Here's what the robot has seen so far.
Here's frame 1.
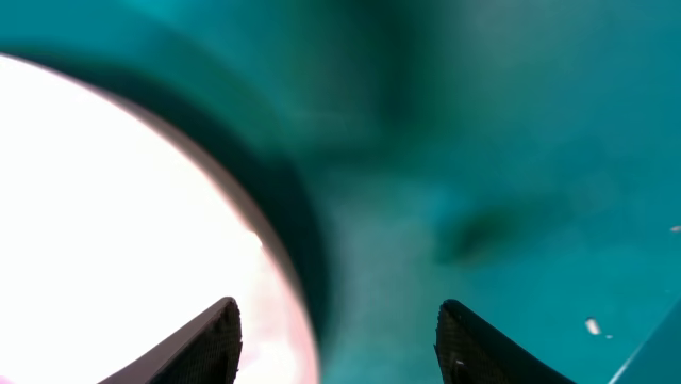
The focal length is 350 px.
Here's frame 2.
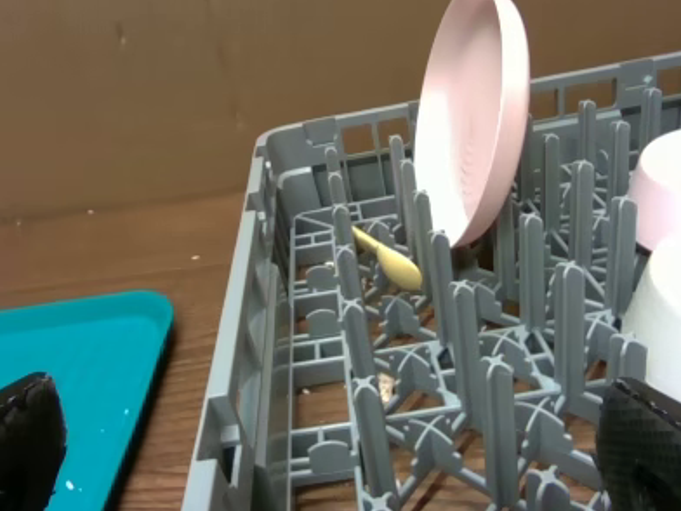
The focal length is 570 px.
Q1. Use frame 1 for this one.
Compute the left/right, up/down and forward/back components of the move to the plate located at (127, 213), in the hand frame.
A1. 2.8 in left, 0.7 in up and 1.1 in forward

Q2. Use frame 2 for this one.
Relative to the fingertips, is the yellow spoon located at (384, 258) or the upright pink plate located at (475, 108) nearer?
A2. the yellow spoon

